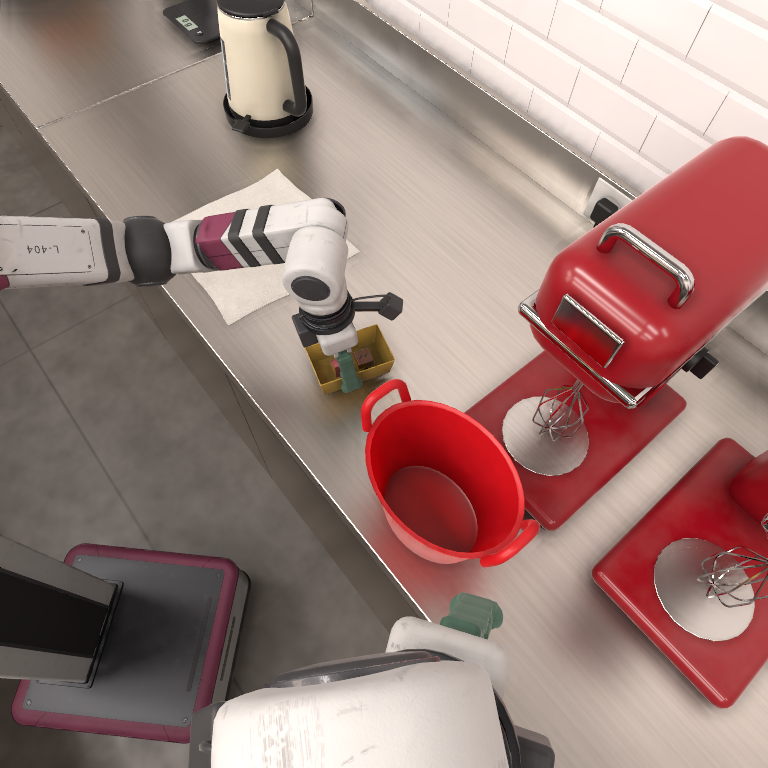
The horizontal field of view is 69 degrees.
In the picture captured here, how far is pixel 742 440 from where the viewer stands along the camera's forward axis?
2.695 ft

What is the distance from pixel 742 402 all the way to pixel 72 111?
1351mm

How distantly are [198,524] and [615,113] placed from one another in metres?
1.448

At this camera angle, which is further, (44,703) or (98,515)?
(98,515)

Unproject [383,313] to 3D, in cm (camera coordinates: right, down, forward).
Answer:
(-0.1, -9.0, 71.2)

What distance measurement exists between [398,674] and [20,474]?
76.57 inches

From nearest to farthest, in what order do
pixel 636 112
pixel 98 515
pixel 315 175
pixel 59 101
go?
1. pixel 636 112
2. pixel 315 175
3. pixel 59 101
4. pixel 98 515

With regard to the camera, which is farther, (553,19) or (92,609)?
(92,609)

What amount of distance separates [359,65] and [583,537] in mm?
1089

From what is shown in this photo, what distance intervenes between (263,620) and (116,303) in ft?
4.048

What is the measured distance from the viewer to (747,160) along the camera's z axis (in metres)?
0.512

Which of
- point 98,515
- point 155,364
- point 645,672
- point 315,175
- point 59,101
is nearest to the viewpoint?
point 645,672

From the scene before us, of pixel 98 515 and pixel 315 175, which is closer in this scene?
pixel 315 175

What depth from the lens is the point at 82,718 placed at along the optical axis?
119.3 cm

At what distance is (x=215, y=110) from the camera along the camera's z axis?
1159 millimetres

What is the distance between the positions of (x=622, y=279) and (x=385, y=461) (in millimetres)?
387

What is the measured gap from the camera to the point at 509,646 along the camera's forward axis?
0.680 meters

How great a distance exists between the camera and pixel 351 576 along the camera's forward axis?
1.344m

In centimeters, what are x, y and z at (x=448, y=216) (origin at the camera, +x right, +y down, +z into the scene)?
(11.8, -30.7, 102.8)

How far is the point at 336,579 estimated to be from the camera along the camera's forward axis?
1.574m

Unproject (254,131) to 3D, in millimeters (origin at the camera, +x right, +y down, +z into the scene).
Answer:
(-256, -498, 1107)

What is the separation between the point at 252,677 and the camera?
4.761ft

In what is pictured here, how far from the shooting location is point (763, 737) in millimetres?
640
